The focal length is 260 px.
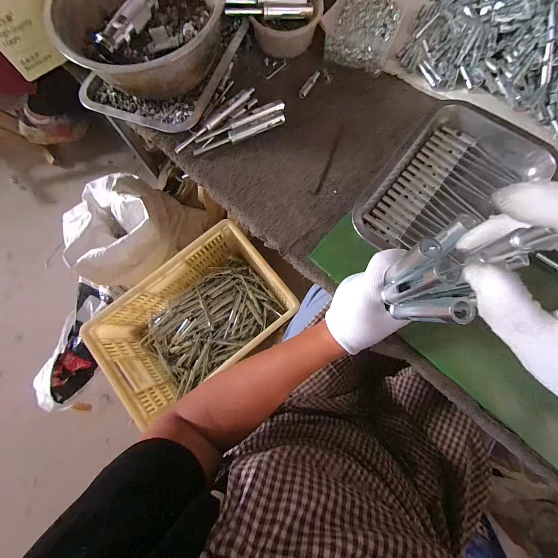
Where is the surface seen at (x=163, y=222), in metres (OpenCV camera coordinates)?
(-0.335, -0.163, 0.761)

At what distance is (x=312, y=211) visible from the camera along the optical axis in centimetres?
37.4

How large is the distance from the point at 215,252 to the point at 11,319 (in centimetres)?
77.7

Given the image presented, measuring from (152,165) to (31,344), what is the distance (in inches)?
30.14

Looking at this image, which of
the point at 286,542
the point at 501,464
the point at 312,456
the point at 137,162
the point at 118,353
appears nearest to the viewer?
the point at 286,542

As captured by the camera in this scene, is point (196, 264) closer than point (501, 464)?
No

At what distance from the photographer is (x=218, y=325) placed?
833 millimetres

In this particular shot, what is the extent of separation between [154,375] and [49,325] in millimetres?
519

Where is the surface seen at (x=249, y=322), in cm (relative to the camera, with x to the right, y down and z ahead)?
(-9.5, 14.3, 86.0)

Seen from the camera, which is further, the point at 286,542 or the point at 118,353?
the point at 118,353

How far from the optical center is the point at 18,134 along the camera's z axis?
0.915m

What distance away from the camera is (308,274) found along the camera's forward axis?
0.358 meters

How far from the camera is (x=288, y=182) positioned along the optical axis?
15.10 inches

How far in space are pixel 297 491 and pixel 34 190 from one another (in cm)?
134.7

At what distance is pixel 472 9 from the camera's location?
409mm

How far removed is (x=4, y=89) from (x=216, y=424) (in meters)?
1.226

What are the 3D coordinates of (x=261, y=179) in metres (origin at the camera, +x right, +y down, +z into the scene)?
(-0.025, -0.146, 0.385)

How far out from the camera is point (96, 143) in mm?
1082

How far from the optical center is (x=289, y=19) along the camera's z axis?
40.9 cm

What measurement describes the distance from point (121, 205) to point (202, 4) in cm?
49.6

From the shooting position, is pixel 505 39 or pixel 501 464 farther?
pixel 501 464

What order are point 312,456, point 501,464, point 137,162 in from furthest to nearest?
1. point 137,162
2. point 501,464
3. point 312,456

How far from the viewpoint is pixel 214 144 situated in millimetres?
392
